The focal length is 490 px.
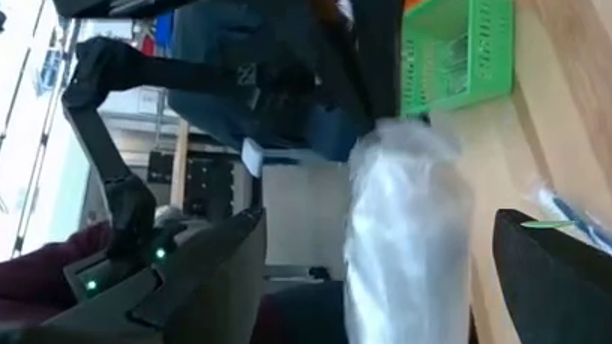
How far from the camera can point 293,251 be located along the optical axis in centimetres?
368.7

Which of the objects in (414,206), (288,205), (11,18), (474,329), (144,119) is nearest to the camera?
(414,206)

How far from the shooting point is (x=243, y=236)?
9.0 cm

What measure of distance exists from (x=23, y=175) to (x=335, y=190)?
333.6cm

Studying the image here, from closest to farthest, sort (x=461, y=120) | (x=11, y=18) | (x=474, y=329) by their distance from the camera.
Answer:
(x=474, y=329) → (x=461, y=120) → (x=11, y=18)

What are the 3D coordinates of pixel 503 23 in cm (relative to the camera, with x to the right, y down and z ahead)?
(17.8, -13.3, 42.1)

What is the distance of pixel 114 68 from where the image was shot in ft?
2.31

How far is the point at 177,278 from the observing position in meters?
0.07

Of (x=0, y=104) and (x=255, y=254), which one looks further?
(x=0, y=104)

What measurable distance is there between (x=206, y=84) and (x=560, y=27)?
55.5cm

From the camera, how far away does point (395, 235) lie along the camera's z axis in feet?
0.44

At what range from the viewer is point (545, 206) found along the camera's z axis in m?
0.38

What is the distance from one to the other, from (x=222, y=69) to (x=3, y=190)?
471.3 centimetres

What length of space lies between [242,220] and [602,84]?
33.6cm

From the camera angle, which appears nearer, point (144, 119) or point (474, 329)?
point (474, 329)

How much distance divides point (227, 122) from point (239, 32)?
36.1cm

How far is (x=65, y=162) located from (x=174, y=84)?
498.3 centimetres

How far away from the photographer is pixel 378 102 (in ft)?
0.54

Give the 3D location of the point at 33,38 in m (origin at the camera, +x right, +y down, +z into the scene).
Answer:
(-2.869, -1.415, 5.220)

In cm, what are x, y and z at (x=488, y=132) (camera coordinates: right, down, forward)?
(17.6, -3.8, 45.9)

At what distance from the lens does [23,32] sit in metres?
5.17

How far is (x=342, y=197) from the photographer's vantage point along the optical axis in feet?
10.27
